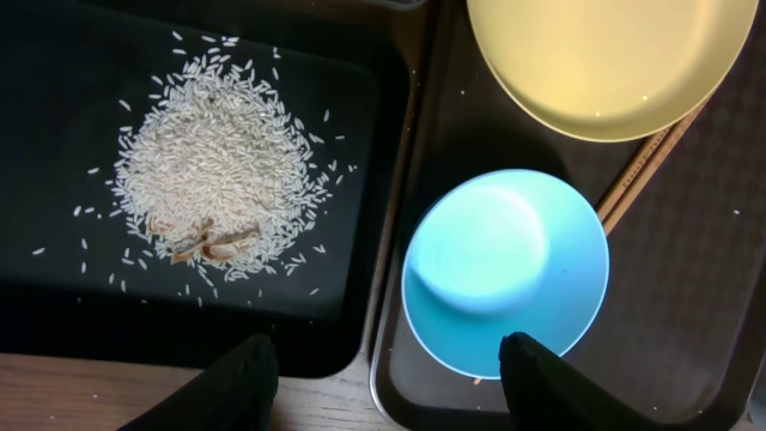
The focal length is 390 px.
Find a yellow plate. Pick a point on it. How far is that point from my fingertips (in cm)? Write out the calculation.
Where the fingertips would meet: at (382, 354), depth ≈ 9.5 cm
Yellow plate: at (607, 66), depth ≈ 24.7 cm
Ahead = object depth - fingertip depth = 24.7 - 9.5 = 15.2 cm
Right of the fingertips ≈ 14.3 cm
Down from the fingertips ≈ -13.0 cm
Total distance = √(ahead² + right² + down²) = √(15.2² + 14.3² + (-13.0)²) = 24.6 cm
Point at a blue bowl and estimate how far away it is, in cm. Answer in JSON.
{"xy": [506, 274], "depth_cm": 26.2}
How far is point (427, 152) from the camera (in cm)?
24.1
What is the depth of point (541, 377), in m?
0.073
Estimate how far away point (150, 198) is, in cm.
22.1
